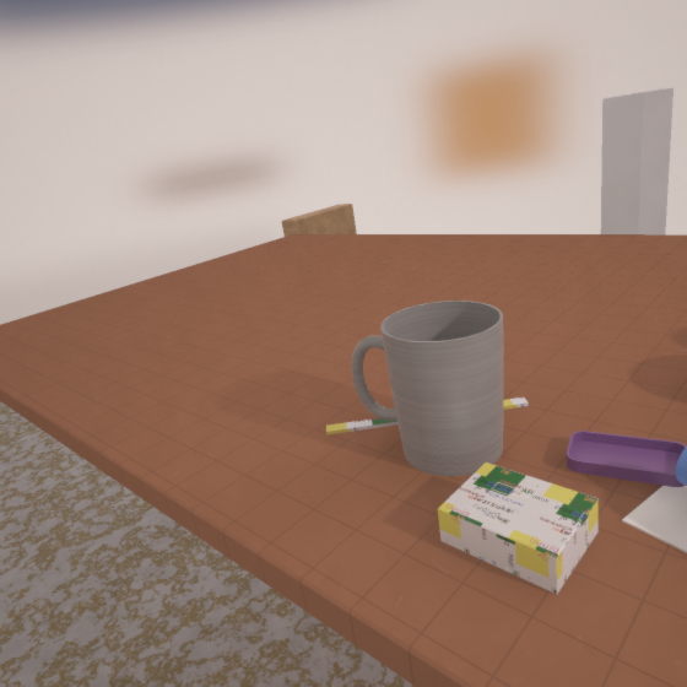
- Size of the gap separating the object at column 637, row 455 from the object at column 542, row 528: 5 cm
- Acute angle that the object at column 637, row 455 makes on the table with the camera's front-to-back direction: 58 degrees
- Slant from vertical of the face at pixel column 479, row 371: 2 degrees
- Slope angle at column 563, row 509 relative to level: 0 degrees
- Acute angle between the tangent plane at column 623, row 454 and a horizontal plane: 0 degrees
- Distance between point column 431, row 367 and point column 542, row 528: 12 cm
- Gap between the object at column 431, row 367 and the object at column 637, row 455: 5 cm
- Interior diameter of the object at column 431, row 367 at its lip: 9 cm
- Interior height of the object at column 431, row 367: 11 cm
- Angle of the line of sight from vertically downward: 69 degrees
